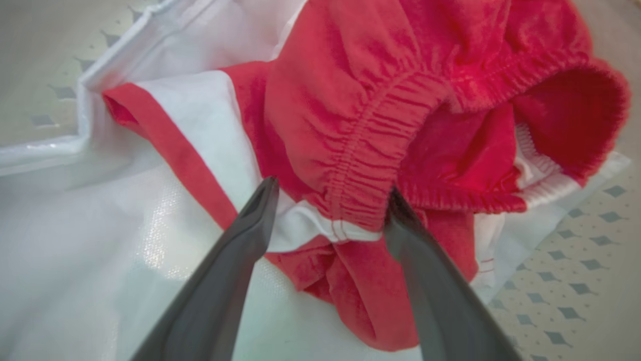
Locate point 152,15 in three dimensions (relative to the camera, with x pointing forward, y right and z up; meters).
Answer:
(0.085, -0.061, 0.057)

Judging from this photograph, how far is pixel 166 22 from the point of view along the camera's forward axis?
90 mm

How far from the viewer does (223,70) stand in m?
0.110

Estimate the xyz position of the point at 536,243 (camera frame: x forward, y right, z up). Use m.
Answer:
(0.131, 0.120, -0.040)

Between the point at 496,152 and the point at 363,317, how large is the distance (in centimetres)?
9.8

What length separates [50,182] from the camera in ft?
0.264

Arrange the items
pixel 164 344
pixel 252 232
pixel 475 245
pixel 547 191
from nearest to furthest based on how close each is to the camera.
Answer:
pixel 164 344
pixel 252 232
pixel 547 191
pixel 475 245

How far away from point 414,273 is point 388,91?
0.186ft

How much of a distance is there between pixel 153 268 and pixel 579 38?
20.2cm

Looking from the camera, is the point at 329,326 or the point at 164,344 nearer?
the point at 164,344

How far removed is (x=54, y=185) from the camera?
0.082m

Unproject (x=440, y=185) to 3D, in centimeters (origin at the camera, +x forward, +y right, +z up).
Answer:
(11.0, 5.4, -0.6)

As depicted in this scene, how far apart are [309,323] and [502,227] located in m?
0.119

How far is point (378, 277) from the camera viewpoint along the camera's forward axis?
107 millimetres

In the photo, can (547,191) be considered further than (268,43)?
No

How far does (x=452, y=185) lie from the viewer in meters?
0.110

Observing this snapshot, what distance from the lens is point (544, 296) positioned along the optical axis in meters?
0.114

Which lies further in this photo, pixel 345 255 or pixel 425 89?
pixel 345 255

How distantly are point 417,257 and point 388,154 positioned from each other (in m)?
0.032

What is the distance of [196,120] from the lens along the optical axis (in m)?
0.094

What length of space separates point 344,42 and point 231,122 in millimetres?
53

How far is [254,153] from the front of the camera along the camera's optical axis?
0.339 ft

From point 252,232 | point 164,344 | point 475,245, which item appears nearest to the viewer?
point 164,344
